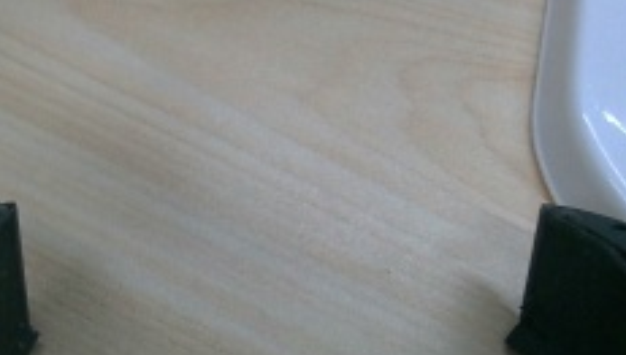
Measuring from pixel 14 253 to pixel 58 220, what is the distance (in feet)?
0.095

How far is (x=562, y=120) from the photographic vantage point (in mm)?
118

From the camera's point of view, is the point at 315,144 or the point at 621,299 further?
the point at 315,144

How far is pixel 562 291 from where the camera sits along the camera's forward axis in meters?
0.086

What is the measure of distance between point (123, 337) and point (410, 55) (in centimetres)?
8.5

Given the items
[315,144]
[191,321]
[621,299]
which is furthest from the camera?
[315,144]

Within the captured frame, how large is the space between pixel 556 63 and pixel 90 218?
9.8 cm

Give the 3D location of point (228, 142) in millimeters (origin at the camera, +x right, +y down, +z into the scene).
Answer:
(-17, -7, 117)

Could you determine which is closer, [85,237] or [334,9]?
[85,237]

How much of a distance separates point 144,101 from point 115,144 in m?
0.012

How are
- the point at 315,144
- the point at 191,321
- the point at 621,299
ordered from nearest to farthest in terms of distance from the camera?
the point at 621,299 < the point at 191,321 < the point at 315,144

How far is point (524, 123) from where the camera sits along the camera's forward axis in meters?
0.128

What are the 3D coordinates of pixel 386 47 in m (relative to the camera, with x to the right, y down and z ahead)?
(0.015, -0.029, 0.134)

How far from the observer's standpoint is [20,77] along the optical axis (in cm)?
11.8

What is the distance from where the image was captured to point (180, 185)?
0.362 ft

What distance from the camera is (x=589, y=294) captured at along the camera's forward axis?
8.2 cm

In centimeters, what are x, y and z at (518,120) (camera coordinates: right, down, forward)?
(4.1, -1.2, 12.8)

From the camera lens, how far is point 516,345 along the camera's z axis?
103 mm

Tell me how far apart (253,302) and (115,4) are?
0.253 ft

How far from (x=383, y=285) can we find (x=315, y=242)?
0.046ft

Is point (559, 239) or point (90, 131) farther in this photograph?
point (90, 131)

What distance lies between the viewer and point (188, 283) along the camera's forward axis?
3.98 inches

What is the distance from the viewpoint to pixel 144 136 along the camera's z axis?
11.5 centimetres
